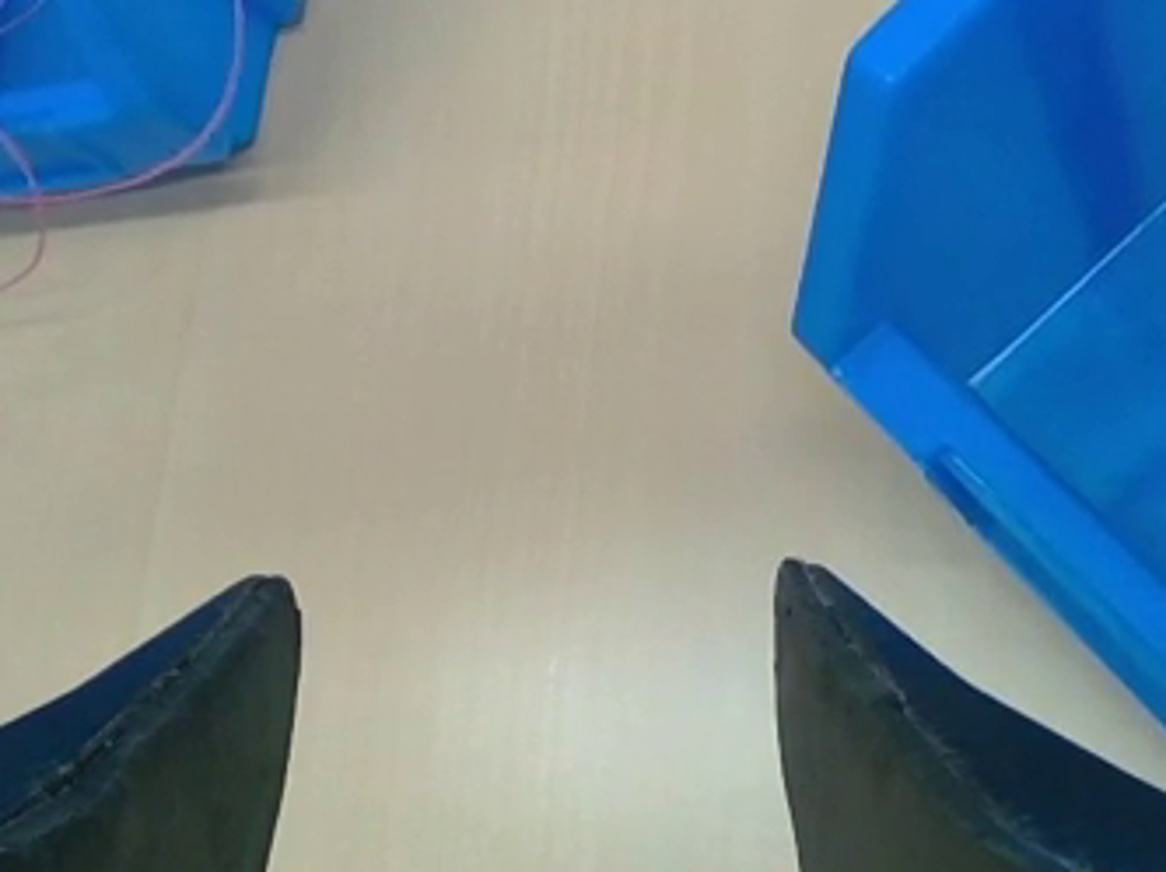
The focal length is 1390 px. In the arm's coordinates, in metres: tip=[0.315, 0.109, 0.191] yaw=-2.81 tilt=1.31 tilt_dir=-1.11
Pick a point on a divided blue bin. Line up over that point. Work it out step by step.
Divided blue bin: pixel (1020, 288)
Going straight down, the gripper lands at: (914, 797)
Error right in the picture ≈ 0.038 m
Error up in the picture ≈ 0.096 m
Picture right, in the arm's axes = (cos(yaw), sin(yaw)) = (cos(-2.81), sin(-2.81)) = (-0.946, -0.326)
Picture up, in the arm's axes = (-sin(yaw), cos(yaw)) = (0.326, -0.946)
Move = error right × picture right + error up × picture up = 0.038 × (-0.946, -0.326) + 0.096 × (0.326, -0.946) = (-0.005, -0.103) m
New position = tip + move = (0.315, 0.109) + (-0.005, -0.103) = (0.310, 0.006) m
Length of the move = √((-0.005)² + (-0.103)²) = 0.103 m
Lined up before moving (within 0.02 m)? 0.103 ≥ 0.02, so no
